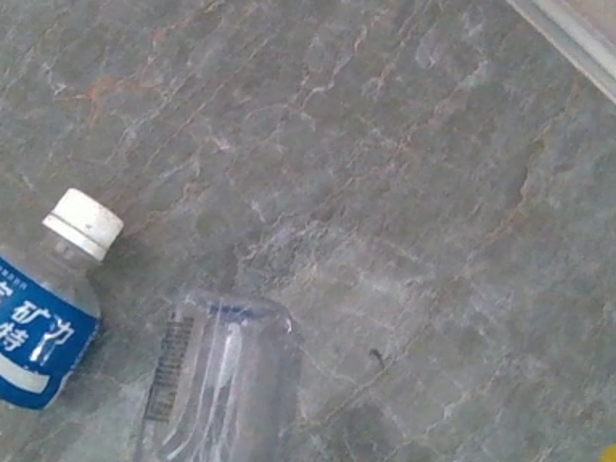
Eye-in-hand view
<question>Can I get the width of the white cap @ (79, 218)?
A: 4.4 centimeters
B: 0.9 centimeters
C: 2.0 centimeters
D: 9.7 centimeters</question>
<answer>C</answer>
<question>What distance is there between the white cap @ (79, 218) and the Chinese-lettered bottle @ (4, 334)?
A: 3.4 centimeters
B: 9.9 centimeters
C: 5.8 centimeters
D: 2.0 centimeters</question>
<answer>C</answer>
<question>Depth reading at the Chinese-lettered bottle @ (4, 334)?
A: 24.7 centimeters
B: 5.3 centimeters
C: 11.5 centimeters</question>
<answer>A</answer>
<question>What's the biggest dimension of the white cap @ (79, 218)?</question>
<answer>2.9 centimeters</answer>
